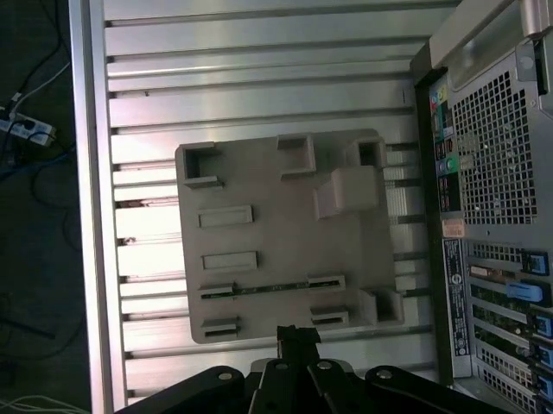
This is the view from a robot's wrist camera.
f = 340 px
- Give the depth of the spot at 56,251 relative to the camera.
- 114.3 cm
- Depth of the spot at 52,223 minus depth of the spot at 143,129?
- 77.9 cm
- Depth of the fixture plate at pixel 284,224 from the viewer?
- 35.6 cm
